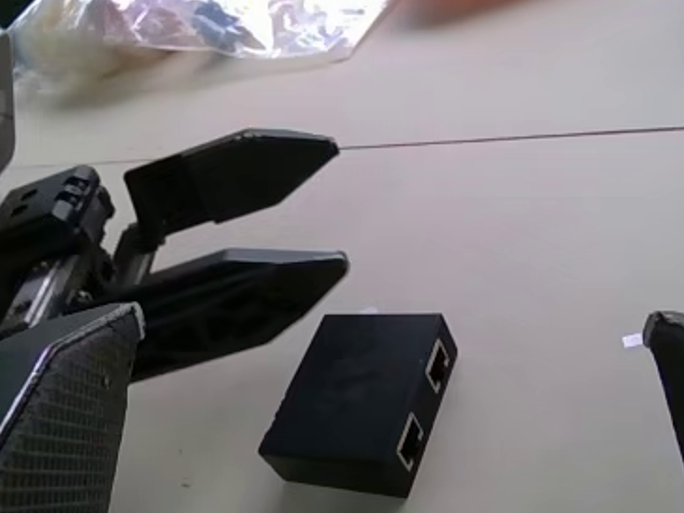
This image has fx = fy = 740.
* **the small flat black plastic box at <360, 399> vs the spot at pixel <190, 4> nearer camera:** The small flat black plastic box at <360, 399>.
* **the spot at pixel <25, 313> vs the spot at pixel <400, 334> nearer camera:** The spot at pixel <25, 313>.
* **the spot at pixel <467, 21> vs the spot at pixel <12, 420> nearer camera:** The spot at pixel <12, 420>.
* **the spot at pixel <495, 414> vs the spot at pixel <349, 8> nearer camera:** The spot at pixel <495, 414>.
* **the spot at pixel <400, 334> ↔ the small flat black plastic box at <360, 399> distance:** 0.025 meters.
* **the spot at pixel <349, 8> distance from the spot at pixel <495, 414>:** 0.352 meters.
